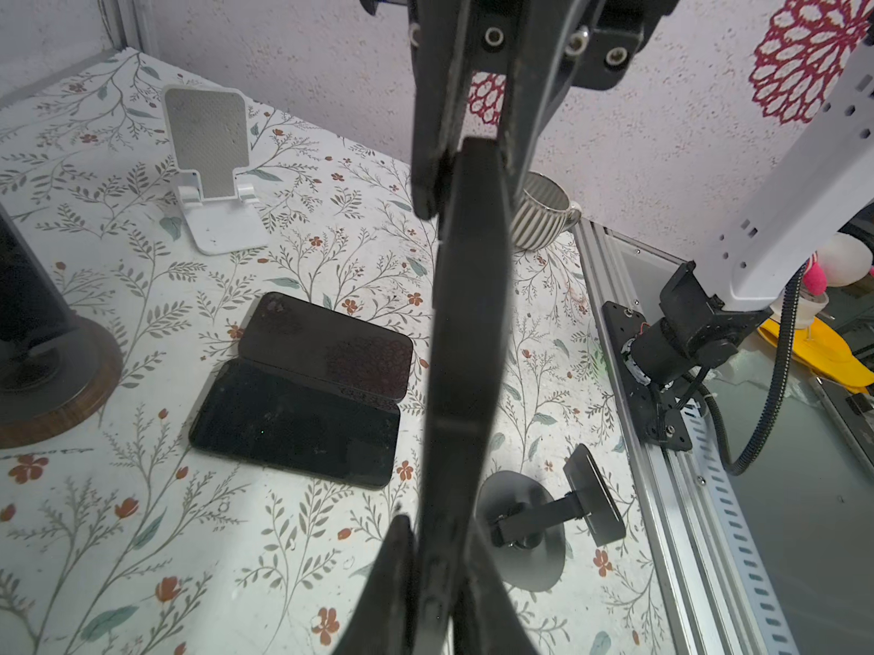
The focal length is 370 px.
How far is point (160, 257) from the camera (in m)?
0.334
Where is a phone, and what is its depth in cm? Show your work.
Position in the image: (273, 417)
Endpoints: (204, 400), (395, 447)
Size in the image = sqrt((395 - 204)**2 + (447 - 400)**2) = 197 px
True size ~ 14.6 cm
Depth = focal length * true size / size in the image = 370 * 14.6 / 197 = 27.4 cm
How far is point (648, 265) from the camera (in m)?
0.664
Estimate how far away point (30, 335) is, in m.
0.203
